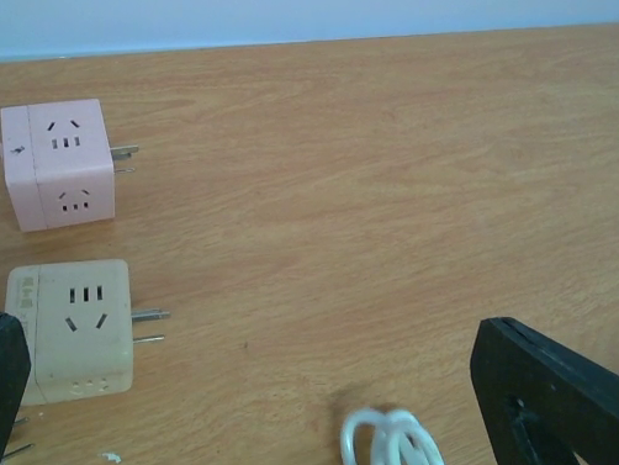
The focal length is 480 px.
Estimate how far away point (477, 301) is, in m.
0.344
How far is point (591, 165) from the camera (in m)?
0.463
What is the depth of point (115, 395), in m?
0.262
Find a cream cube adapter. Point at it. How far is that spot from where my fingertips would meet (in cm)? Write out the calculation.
Where the fingertips would meet: at (250, 342), depth: about 9.5 cm
Cream cube adapter: at (72, 307), depth: about 22.8 cm
Forward = object depth - fingertip depth = 22.8 - 9.5 = 13.3 cm
Right of the fingertips: about -8.4 cm
Down from the fingertips: about 3.1 cm
Distance = sqrt(forward^2 + right^2 + down^2) = sqrt(13.3^2 + (-8.4)^2 + 3.1^2) = 16.0 cm
